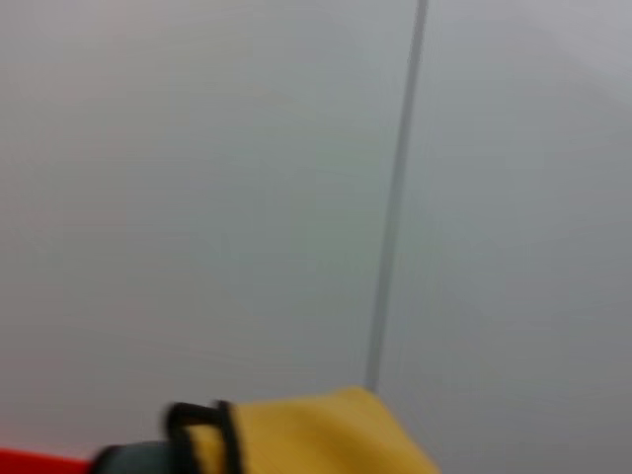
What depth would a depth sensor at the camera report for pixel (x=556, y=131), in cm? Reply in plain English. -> Roughly 61.8 cm.
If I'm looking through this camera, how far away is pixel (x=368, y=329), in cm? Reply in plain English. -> Somewhere near 60.1 cm.
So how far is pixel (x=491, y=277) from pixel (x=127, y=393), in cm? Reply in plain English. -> Straight line: 37.2 cm.
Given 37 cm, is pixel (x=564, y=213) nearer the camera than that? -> no
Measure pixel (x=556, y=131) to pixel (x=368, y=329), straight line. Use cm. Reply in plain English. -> About 27.8 cm.
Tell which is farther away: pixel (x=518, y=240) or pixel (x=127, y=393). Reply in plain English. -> Looks like pixel (x=518, y=240).
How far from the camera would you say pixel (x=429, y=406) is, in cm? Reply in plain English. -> I'd estimate 60.3 cm.
